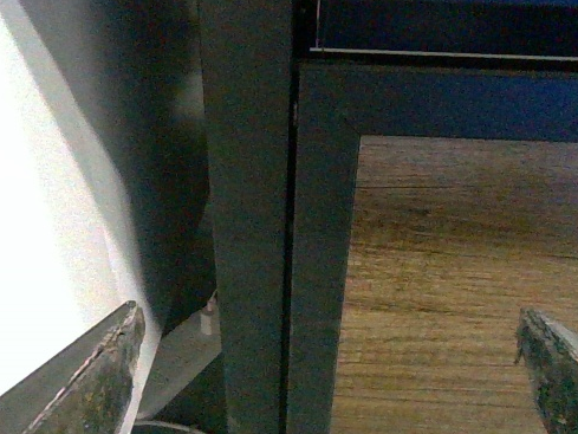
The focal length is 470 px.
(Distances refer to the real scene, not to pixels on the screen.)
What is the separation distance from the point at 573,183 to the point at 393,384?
161mm

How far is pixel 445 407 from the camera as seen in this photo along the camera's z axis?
1.005 ft

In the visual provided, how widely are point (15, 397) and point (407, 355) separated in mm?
247

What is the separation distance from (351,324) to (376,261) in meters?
0.048

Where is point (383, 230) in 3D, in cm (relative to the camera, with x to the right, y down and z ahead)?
(4.6, 0.6, 23.2)

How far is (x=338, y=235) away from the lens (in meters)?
0.217

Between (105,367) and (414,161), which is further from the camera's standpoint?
(414,161)

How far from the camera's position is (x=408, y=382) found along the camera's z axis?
296 mm

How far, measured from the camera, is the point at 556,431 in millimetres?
86

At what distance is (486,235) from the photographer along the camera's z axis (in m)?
0.231

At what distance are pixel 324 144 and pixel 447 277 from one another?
10.6 cm

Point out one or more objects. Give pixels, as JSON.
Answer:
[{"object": "white cable", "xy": [176, 426]}]

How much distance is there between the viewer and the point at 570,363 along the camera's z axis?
3.22 inches

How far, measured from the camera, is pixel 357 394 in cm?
30.6

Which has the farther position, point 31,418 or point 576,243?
point 576,243

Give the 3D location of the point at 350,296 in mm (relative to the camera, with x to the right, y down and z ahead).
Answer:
(33, 43, 257)

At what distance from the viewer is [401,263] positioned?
243mm

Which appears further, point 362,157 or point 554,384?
point 362,157
